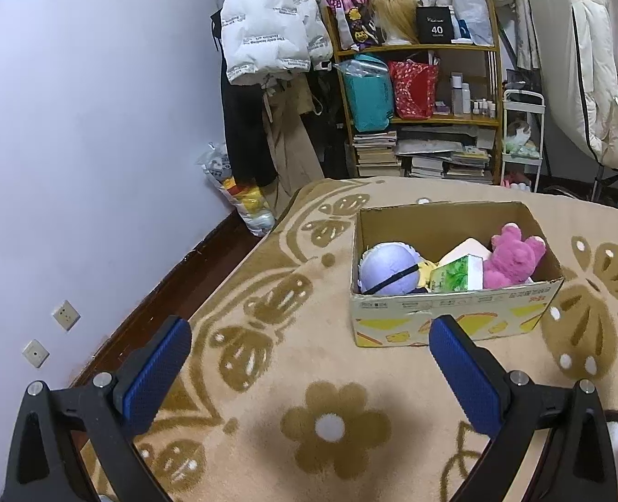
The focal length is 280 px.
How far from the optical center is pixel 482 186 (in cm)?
56.7

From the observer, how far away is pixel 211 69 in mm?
1097

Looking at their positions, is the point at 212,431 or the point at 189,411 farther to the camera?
the point at 189,411

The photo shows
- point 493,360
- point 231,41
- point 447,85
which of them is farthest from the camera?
point 447,85

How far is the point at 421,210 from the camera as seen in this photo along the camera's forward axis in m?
0.349

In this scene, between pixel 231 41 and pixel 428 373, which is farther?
pixel 231 41

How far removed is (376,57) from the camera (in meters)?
0.936

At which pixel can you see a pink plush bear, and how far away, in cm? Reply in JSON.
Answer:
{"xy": [515, 256], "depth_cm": 24.9}

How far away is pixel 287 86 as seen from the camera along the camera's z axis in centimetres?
103.5

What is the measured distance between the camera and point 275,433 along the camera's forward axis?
266 millimetres

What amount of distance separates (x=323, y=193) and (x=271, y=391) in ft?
1.669

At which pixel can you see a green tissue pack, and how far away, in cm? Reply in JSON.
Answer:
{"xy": [457, 274], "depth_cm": 27.6}

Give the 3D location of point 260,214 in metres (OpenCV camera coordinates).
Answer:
(-0.226, -0.169, 1.315)

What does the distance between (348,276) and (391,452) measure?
10.42 inches

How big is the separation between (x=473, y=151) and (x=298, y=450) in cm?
128.5

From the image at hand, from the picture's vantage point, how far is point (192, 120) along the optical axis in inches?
43.12

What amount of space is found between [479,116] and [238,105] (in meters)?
1.024

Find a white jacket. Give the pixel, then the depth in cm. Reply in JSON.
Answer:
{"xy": [264, 19], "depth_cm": 68.9}

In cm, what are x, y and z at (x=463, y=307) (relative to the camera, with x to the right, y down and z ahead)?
(15.6, 5.9, 25.4)

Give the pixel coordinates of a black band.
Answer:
(395,279)

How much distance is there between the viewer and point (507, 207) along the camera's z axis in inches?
12.49

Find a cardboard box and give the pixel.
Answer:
[453, 311]

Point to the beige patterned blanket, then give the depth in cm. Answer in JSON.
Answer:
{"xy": [315, 396], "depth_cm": 29.9}
